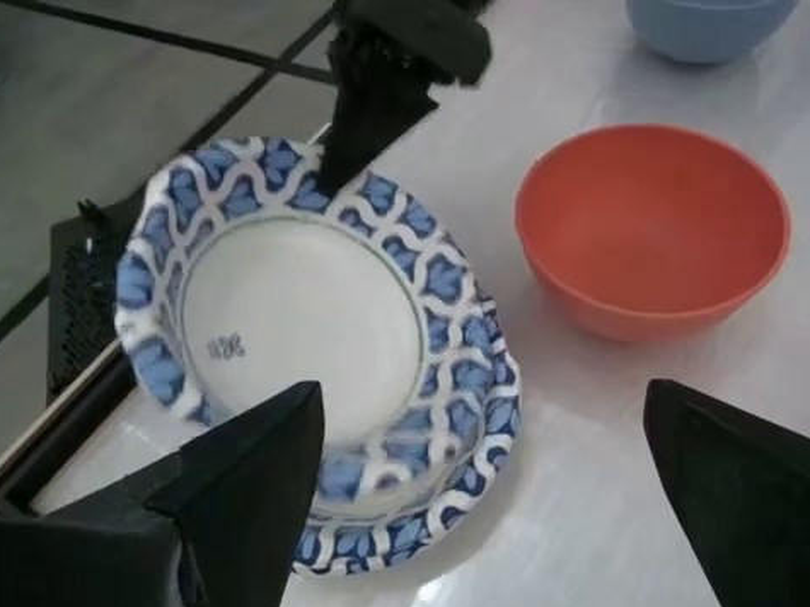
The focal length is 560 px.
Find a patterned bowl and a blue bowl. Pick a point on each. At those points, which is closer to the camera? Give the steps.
Patterned bowl: at (289, 287), depth ≈ 30.2 cm
Blue bowl: at (698, 31), depth ≈ 43.9 cm
Depths: 30.2 < 43.9
Closer to the camera: patterned bowl
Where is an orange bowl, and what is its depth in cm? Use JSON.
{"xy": [653, 222], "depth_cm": 37.9}
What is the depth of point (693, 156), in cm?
35.1
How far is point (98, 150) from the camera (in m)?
1.672
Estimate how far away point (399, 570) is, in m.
0.297
